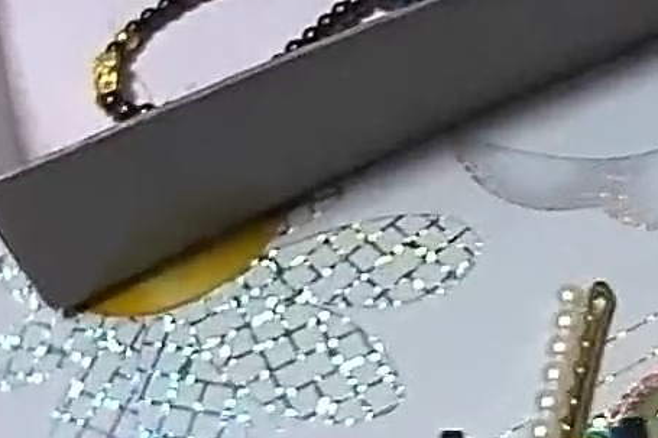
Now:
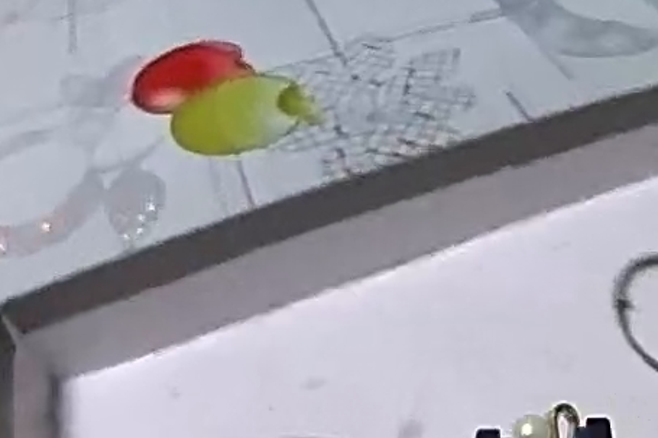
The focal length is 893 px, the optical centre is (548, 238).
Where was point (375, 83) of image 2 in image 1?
out of view
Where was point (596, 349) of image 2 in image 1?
out of view
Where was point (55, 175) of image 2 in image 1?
out of view
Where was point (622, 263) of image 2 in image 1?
out of view
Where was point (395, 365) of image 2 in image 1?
out of view
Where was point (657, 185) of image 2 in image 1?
out of view
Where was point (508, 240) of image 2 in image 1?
out of view
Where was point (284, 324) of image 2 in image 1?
out of view
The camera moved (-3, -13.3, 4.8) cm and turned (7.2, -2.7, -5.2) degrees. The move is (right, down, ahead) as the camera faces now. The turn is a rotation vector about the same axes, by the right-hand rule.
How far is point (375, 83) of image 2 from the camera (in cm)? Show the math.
Same point in image 1: out of view, so can't triangulate
Depth ≈ 34.7 cm
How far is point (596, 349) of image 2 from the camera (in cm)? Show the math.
Same point in image 1: out of view, so can't triangulate
Depth ≈ 24.9 cm
